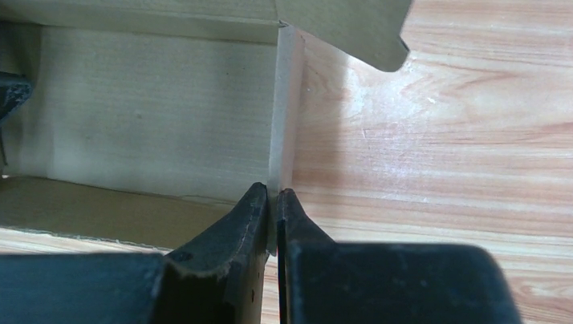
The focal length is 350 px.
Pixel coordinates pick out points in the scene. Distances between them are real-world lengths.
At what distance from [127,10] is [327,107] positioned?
0.364 ft

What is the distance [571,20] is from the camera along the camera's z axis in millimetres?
160

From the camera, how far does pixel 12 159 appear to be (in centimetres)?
20.1

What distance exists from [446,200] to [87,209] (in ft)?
0.63

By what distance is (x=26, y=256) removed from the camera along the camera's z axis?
33mm

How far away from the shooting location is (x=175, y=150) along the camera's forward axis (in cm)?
18.6

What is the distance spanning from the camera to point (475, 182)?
0.595ft

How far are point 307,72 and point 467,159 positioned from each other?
0.10 meters

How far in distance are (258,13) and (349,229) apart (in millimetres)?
125

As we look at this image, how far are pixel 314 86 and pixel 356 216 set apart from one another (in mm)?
76

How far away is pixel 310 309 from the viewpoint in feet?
0.10

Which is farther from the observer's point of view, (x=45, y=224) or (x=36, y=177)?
(x=36, y=177)

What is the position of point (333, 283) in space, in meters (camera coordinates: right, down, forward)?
(0.004, 0.011, 0.032)

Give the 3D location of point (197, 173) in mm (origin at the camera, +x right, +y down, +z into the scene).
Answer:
(-48, 6, 188)

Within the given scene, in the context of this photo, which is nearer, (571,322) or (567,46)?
(567,46)

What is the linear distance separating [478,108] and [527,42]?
0.04 meters

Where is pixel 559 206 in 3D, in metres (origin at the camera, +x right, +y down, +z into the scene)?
(0.142, 0.023, 0.177)

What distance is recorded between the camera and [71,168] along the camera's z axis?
198 millimetres

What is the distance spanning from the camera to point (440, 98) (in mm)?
175

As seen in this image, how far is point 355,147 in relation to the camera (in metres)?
0.19

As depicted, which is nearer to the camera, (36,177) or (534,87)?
(534,87)
